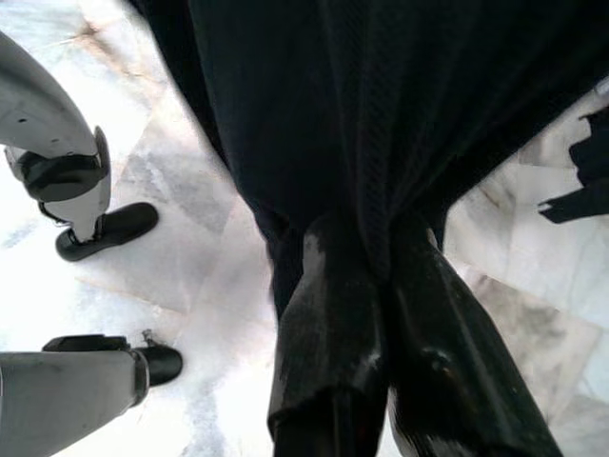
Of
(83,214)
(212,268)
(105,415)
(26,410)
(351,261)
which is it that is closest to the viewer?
(351,261)

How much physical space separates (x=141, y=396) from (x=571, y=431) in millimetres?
916

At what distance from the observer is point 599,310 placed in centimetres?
91.3

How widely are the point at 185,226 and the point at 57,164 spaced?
1.231 ft

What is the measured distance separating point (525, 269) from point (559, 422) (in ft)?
1.10

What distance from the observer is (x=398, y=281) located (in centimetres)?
6.3

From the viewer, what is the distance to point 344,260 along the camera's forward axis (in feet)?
0.21

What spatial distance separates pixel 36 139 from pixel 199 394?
1.677 ft

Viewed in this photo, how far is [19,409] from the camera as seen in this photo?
22.4 centimetres

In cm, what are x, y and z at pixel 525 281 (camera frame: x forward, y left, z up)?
(90.1, -52.6, -13.6)

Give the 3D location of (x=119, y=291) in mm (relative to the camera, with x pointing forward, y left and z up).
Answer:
(711, 347, -127)

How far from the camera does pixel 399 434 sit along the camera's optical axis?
6.4 centimetres

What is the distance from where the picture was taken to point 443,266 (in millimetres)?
65

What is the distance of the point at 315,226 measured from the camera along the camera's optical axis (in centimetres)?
7.9

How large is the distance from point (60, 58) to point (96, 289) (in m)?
0.53

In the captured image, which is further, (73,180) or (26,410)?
(73,180)

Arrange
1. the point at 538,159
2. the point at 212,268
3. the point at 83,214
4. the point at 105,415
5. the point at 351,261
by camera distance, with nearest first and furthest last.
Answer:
the point at 351,261, the point at 105,415, the point at 83,214, the point at 212,268, the point at 538,159

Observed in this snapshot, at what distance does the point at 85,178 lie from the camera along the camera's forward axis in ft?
1.42

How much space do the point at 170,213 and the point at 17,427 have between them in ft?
1.88

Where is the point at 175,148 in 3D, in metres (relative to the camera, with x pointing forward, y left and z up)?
(0.813, 0.276, 0.162)

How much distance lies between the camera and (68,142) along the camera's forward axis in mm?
385

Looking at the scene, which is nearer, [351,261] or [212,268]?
[351,261]

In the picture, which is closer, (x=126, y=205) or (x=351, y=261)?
(x=351, y=261)
